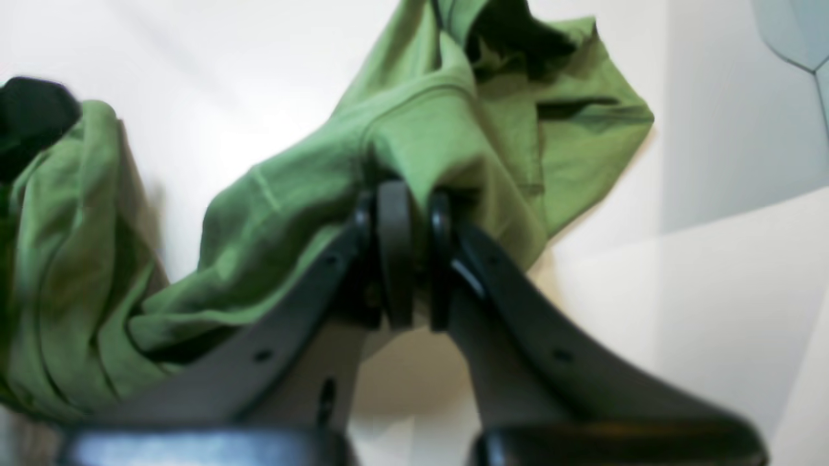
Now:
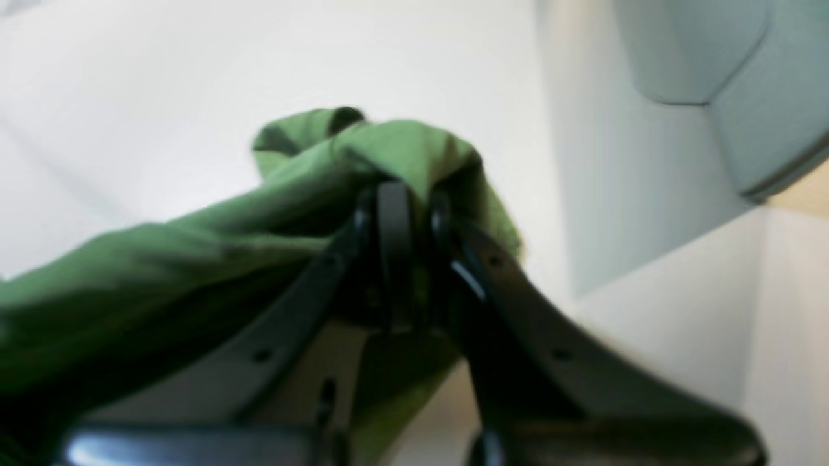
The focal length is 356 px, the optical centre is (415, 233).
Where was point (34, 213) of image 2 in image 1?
[100, 45]
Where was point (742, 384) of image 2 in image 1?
[813, 346]
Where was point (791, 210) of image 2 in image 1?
out of view
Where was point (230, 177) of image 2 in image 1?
[309, 43]
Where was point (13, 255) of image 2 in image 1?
[76, 83]
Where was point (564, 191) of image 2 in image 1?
[663, 123]
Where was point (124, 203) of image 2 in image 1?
[195, 51]
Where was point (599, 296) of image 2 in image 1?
[682, 235]
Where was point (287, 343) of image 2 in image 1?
on the gripper
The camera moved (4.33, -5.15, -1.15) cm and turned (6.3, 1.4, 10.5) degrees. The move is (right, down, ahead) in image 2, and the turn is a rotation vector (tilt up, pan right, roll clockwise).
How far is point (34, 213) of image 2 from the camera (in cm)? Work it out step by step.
In image 1: (100, 45)
Lens distortion: small
Corrected for the turn = (100, 45) rotated by (-6.3, -1.4, -10.5) degrees = (73, 147)
Parallax in y = 147 - 213 = -66 px
Pixels from centre = 147 - 233 = -86 px
Depth = (focal length * move down - pixels from centre * move ahead) / parallax = (356 * (-5.15) - (-86) * (-1.15)) / (-66) = (-1833.4 - 98.9) / (-66) = -1932.3 / (-66) = 29.3 cm
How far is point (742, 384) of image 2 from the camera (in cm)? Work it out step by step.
In image 1: (813, 346)
Lens distortion: too large to triangulate
Depth ≈ 23.6 cm
